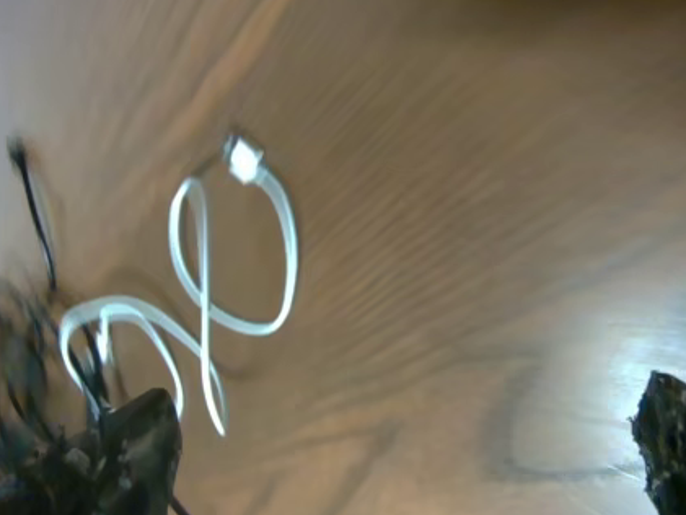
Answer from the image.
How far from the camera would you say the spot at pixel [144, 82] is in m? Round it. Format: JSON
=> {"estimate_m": 0.31}
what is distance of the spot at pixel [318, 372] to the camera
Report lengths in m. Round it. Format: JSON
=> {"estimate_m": 0.28}
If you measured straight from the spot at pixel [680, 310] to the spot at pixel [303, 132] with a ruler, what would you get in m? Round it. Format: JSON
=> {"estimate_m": 0.17}
